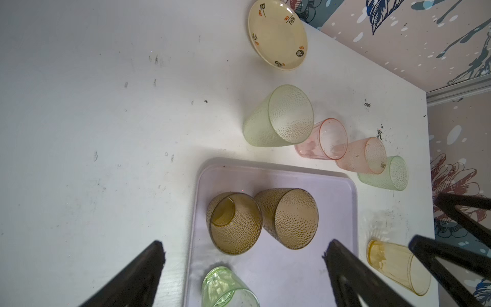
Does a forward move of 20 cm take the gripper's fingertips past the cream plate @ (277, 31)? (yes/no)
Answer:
No.
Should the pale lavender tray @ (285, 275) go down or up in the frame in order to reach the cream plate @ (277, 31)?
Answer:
Up.
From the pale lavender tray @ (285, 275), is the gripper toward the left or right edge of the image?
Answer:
Left.
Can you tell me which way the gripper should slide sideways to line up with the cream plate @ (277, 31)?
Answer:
Right.
